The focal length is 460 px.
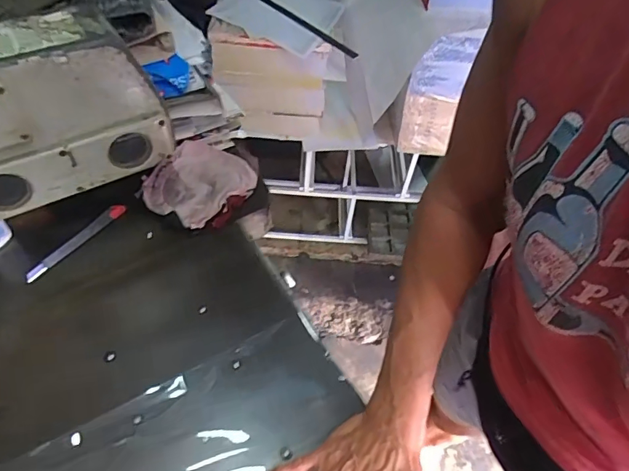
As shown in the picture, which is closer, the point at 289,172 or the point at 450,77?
the point at 450,77

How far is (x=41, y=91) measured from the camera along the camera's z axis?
0.45 meters

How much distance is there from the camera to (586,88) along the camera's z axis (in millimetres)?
231

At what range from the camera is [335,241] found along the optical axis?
179.0 centimetres

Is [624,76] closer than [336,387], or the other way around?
[624,76]

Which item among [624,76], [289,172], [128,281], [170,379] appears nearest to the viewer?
[624,76]

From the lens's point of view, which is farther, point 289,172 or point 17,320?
point 289,172

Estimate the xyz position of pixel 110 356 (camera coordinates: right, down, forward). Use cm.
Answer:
(-23.6, 14.1, 53.1)

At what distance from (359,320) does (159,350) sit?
1140mm

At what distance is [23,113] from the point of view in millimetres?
442

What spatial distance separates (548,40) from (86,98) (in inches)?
17.08

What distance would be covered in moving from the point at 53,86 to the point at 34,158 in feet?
0.27

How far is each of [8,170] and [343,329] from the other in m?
1.25

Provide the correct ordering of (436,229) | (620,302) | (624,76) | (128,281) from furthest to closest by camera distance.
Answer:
(128,281), (436,229), (620,302), (624,76)

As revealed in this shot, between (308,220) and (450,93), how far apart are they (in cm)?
92.4

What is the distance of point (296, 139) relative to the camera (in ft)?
4.52

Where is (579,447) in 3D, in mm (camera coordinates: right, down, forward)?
(216, 173, 373)

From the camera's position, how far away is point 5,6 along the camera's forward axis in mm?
544

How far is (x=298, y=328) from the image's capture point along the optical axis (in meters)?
0.57

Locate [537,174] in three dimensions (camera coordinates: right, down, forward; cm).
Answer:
(13.3, -3.6, 27.4)

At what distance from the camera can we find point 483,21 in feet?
3.39

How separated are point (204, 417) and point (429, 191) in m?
0.34

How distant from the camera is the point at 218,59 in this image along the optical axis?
3.727 feet
